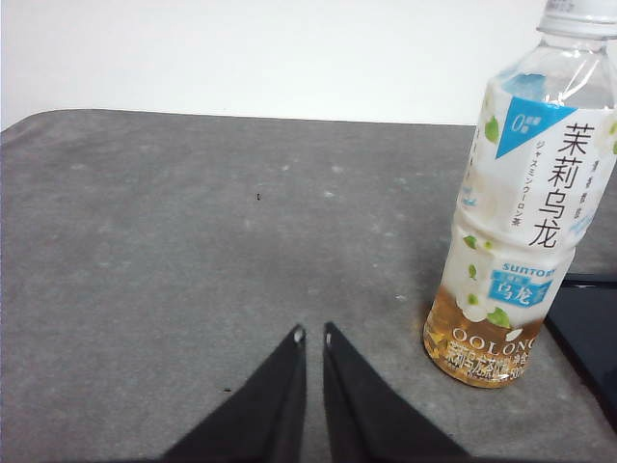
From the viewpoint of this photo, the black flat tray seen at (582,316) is 0.330 meters away.
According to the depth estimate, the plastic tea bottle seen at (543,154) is 0.189 meters from the camera.
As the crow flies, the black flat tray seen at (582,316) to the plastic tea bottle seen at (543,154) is 0.199 meters.
